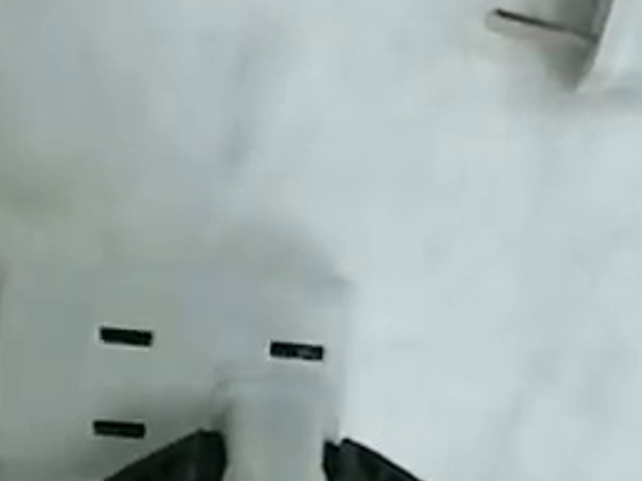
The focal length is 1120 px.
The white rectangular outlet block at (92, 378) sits 15.2cm from the camera.
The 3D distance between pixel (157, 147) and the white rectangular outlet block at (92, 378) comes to 3.6cm.
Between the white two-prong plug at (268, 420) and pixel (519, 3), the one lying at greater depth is pixel (519, 3).
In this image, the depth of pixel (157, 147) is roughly 16.6cm.
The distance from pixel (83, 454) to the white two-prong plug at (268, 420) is 3.3cm.
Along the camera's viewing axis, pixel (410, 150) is 16.7cm out.
